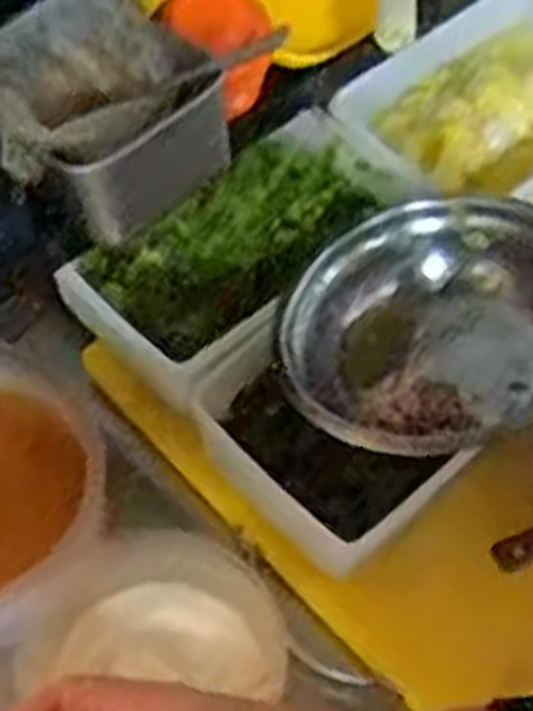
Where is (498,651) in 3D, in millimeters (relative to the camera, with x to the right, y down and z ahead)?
(142, 181, 732)

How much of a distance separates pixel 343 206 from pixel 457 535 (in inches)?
8.78

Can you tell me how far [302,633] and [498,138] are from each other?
0.341m

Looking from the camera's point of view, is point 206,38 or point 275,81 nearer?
point 206,38

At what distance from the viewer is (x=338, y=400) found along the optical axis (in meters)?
0.683

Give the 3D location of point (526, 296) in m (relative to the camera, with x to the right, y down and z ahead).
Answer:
(0.150, -0.033, 0.701)

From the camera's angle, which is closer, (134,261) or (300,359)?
(300,359)

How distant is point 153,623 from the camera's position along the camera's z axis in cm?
69.3

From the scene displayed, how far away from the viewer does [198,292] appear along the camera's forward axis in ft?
2.592

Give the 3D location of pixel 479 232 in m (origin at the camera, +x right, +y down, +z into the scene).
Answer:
(0.123, -0.071, 0.708)

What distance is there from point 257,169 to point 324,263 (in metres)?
0.085

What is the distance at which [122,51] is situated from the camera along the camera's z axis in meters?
0.667

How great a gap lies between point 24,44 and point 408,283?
0.251 metres

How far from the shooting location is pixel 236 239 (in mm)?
782

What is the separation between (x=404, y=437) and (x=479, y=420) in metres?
0.070

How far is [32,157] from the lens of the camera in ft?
1.976

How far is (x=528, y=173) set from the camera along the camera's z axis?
0.900m

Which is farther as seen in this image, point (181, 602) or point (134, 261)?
point (134, 261)

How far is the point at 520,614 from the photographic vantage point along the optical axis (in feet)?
2.369

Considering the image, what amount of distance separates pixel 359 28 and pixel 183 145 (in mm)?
129

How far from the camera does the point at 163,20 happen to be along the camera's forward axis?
662 mm
